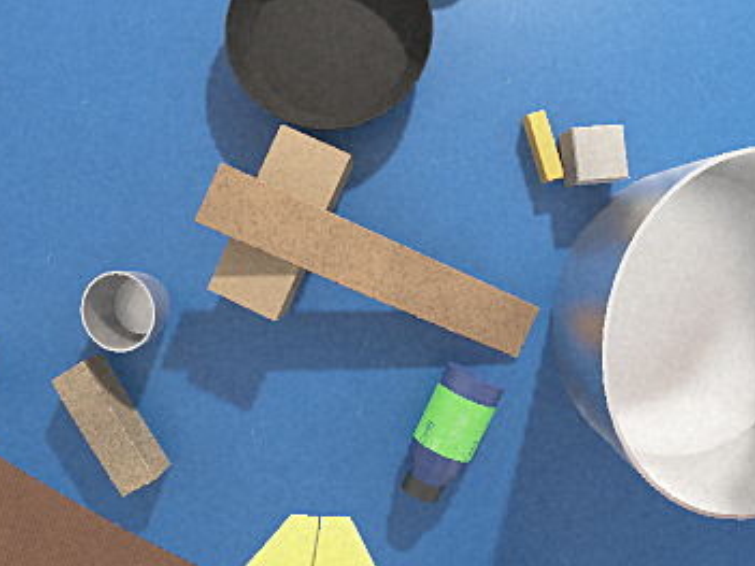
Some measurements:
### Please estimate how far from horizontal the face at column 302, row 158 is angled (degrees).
0

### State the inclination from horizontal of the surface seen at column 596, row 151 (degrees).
0

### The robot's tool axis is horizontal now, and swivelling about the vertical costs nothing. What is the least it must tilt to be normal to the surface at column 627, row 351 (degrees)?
90

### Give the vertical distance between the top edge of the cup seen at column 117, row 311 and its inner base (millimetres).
50

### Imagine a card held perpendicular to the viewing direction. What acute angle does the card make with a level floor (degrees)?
4

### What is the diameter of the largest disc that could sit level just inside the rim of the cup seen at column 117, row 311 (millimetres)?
54

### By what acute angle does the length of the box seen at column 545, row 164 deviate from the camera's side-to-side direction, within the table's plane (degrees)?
74

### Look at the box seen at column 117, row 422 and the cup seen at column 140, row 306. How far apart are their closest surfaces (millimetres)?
24

